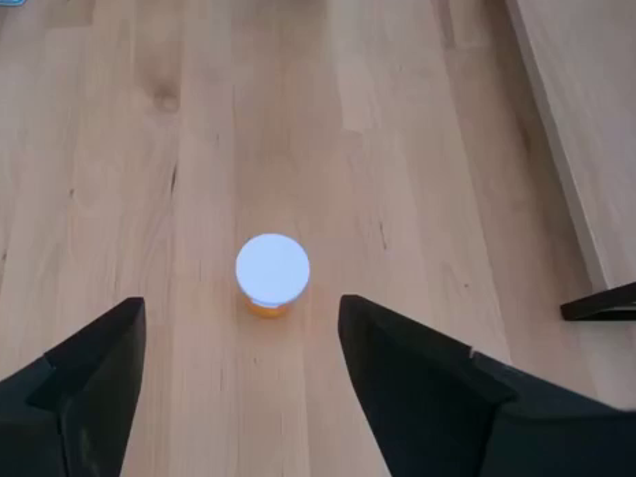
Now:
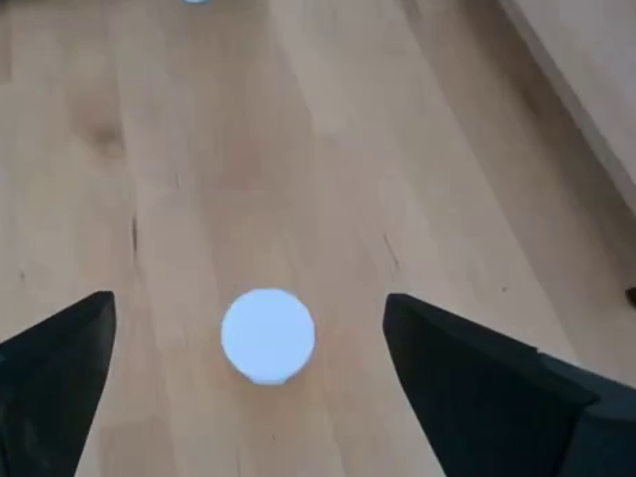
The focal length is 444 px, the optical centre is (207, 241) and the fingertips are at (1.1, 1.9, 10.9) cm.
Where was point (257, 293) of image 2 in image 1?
[269, 236]
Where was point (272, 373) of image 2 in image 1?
[269, 298]
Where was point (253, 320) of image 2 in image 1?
[264, 253]
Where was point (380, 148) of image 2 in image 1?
[394, 151]
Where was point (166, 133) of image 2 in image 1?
[217, 99]
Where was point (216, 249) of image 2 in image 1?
[240, 202]
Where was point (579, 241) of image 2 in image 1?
[535, 259]
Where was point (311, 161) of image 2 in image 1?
[333, 149]
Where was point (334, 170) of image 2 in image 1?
[351, 160]
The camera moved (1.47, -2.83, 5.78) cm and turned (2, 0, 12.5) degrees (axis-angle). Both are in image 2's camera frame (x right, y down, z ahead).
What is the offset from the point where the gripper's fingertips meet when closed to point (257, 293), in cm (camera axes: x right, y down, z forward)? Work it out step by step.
Same point in image 1: (269, 236)
Lens distortion: small
Corrected for the turn = (269, 236) rotated by (-2, 0, -12.5) degrees = (268, 238)
Parallax in y = 238 - 293 = -55 px
Pixels from centre = 238 - 241 = -3 px
Depth = (focal length * move down - pixels from centre * move ahead) / parallax = (444 * (-2.83) - (-3) * 5.78) / (-55) = (-1256.52 - (-17.34)) / (-55) = -1239.18 / (-55) = 22.5 cm
Right of the camera = (x - centre x) * depth / focal length = (257 - 207) * 22.5 / 444 = 2.5 cm
Down from the camera = (y - centre y) * depth / focal length = (293 - 241) * 22.5 / 444 = 2.6 cm
Offset = (right, down, depth) - fingertips = (2.5, 2.6, 22.5) - (1.1, 1.9, 10.9) = (1.4, 0.7, 11.6) cm
Is that point where the fingertips would close? no
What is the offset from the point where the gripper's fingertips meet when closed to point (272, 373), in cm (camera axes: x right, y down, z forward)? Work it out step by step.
Same point in image 1: (269, 298)
Lens distortion: small
Corrected for the turn = (269, 298) rotated by (-2, 0, -12.5) degrees = (282, 299)
Parallax in y = 299 - 373 = -74 px
Pixels from centre = 299 - 241 = 58 px
Depth = (focal length * move down - pixels from centre * move ahead) / parallax = (444 * (-2.83) - 58 * 5.78) / (-74) = (-1256.52 - 335.24) / (-74) = -1591.76 / (-74) = 21.5 cm
Right of the camera = (x - centre x) * depth / focal length = (272 - 207) * 21.5 / 444 = 3.1 cm
Down from the camera = (y - centre y) * depth / focal length = (373 - 241) * 21.5 / 444 = 6.4 cm
Offset = (right, down, depth) - fingertips = (3.1, 6.4, 21.5) - (1.1, 1.9, 10.9) = (2.0, 4.5, 10.6) cm
Is that point where the fingertips would close? no
